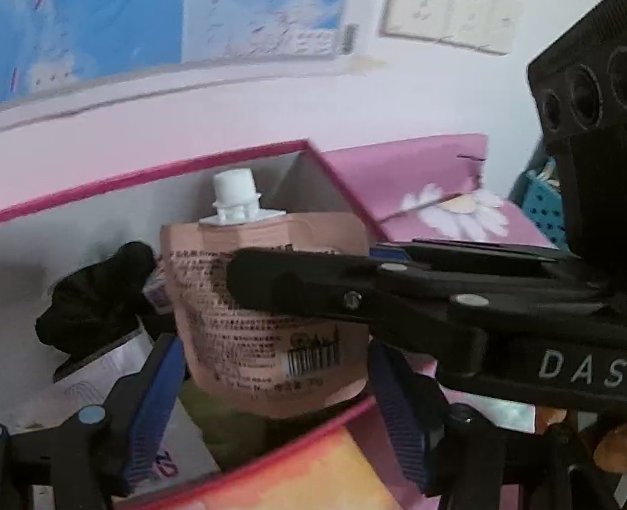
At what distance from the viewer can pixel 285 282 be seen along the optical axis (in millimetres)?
102

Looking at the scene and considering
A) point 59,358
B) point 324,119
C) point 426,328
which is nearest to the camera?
point 426,328

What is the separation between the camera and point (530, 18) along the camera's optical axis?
0.330m

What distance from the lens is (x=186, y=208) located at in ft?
0.699

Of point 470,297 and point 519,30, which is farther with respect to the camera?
point 519,30

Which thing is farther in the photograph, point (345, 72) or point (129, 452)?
point (345, 72)

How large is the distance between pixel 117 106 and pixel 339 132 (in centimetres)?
18.4

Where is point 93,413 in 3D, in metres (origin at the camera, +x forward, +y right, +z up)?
(0.064, -0.047, -0.035)

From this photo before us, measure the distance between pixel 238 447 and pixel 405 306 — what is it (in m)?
0.118

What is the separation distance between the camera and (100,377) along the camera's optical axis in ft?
0.510

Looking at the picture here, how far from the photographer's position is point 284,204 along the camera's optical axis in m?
0.262

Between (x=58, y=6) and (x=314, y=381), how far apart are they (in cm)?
21.0

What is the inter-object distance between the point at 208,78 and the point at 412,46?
0.184 metres

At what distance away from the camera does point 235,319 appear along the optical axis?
0.106 metres

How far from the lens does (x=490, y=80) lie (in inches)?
14.71

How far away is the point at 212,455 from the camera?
14.7 centimetres

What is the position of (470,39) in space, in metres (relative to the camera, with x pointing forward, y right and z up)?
(0.305, 0.167, 0.216)

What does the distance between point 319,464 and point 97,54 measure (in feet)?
0.798

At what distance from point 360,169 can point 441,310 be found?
26.5 centimetres

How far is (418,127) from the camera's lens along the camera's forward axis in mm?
362

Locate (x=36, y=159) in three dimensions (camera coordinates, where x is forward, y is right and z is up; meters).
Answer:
(0.177, -0.172, 0.061)

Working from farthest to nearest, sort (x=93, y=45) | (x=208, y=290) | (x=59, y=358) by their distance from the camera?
(x=59, y=358)
(x=93, y=45)
(x=208, y=290)

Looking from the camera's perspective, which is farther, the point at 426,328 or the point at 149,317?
the point at 149,317
